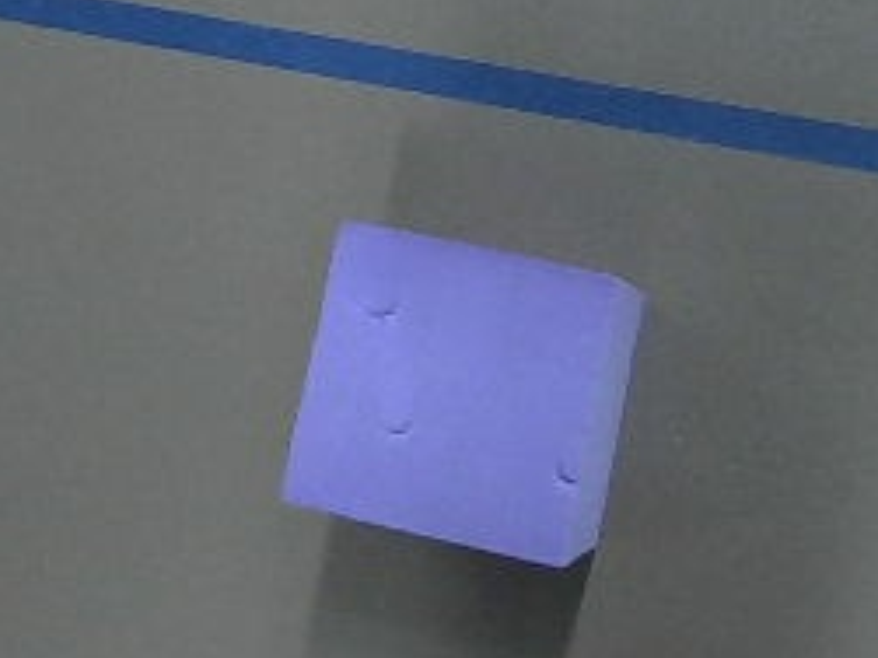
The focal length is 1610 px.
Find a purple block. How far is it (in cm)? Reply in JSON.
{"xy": [466, 369], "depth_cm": 33.3}
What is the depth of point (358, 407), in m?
0.335
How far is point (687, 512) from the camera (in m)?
0.383
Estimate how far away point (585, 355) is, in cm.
33.0
